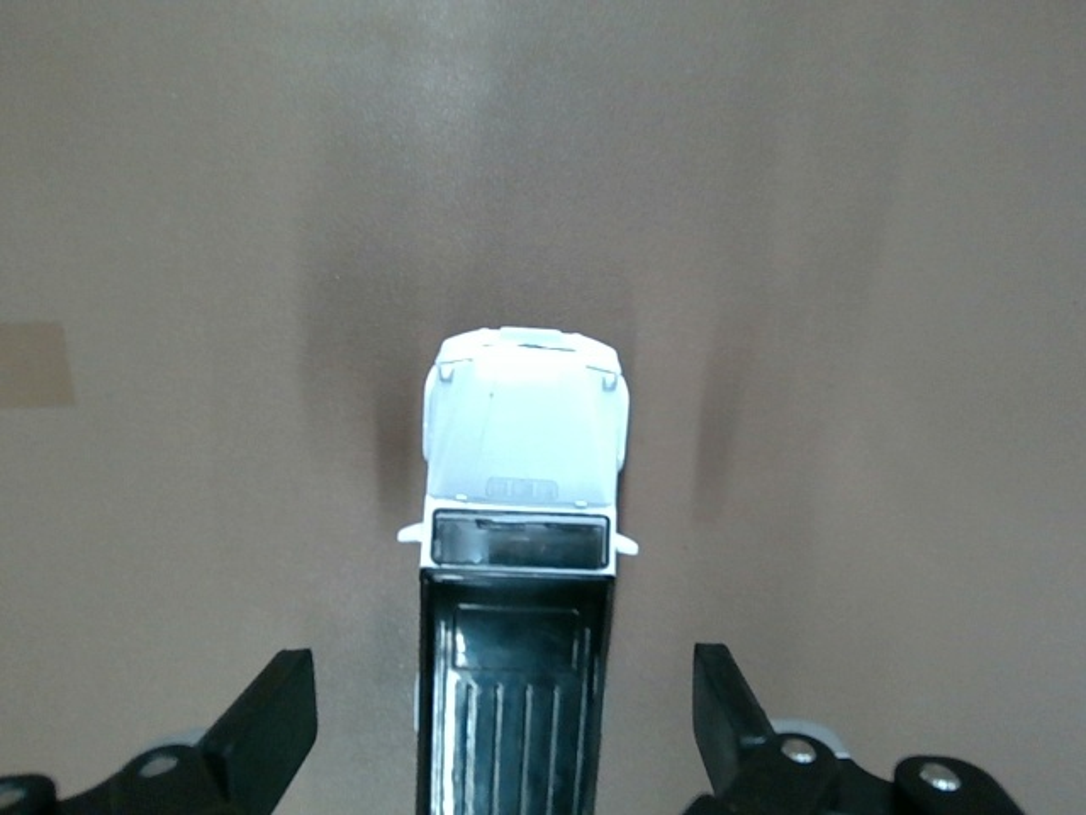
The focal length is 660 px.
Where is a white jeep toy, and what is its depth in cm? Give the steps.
Pixel: (518, 562)
Opposite edges: (419, 571), (615, 571)
Size in pixels = 615 − 419 = 196 px
Real size ≈ 4.3 cm
Distance from the camera = focal length × real size / size in pixels = 660 × 4.3 / 196 = 14.5 cm
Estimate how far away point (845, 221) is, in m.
0.18
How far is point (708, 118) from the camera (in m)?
0.17
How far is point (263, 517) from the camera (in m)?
0.19
